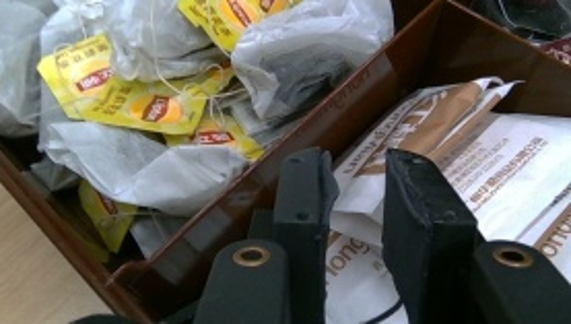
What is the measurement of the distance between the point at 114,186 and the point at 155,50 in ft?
0.152

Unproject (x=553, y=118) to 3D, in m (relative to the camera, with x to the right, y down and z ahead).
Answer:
(0.084, -0.014, 0.134)

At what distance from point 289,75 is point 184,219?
0.175ft

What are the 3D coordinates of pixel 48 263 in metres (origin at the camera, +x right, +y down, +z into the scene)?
(-0.079, 0.034, 0.155)

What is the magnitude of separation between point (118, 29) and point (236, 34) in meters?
0.034

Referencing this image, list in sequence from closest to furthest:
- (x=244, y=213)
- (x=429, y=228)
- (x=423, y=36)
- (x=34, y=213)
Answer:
(x=429, y=228)
(x=34, y=213)
(x=244, y=213)
(x=423, y=36)

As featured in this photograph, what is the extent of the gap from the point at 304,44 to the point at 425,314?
85mm

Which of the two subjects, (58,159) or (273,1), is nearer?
(58,159)

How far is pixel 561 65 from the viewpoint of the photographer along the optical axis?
4.96 inches

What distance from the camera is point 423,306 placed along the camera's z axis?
73 mm

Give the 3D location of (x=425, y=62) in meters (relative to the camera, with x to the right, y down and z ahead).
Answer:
(0.050, -0.036, 0.157)

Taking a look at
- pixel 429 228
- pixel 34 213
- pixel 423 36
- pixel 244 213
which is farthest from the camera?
pixel 423 36

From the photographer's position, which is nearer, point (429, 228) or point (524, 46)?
point (429, 228)

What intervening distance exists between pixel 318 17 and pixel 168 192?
0.216 ft

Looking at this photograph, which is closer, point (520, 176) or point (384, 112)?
point (520, 176)

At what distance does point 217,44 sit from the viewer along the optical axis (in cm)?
13.4

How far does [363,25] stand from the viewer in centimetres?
13.2

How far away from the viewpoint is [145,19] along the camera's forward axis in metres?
0.131

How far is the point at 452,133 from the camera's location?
0.129 metres

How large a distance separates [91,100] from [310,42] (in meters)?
0.070

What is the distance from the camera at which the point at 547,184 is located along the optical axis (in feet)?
0.382

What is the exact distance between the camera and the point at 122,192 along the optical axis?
0.108 m

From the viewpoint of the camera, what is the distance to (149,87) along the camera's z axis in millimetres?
145
